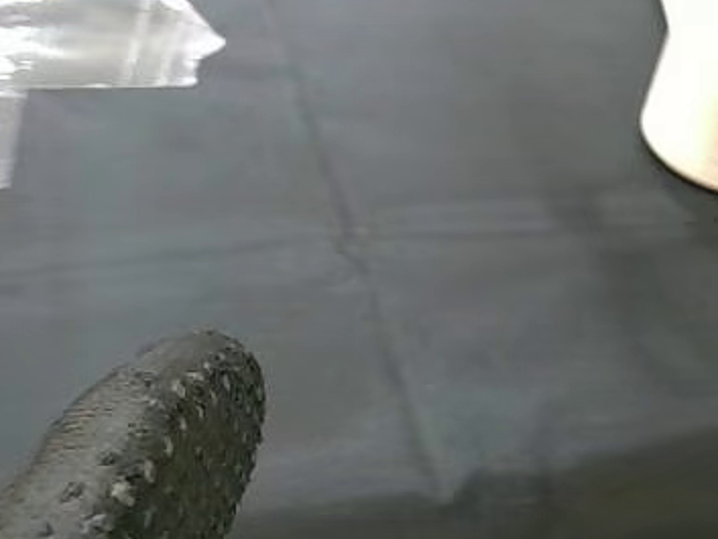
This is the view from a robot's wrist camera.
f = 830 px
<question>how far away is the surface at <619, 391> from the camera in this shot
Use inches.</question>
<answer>7.9 inches</answer>
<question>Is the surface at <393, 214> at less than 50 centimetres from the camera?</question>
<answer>Yes</answer>
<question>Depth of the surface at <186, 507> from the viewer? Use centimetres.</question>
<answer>7.7 centimetres</answer>
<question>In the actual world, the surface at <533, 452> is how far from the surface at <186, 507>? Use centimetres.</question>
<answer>12.9 centimetres</answer>
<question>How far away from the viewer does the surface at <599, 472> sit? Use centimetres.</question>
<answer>18.8 centimetres</answer>
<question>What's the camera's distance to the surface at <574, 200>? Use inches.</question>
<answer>9.7 inches</answer>
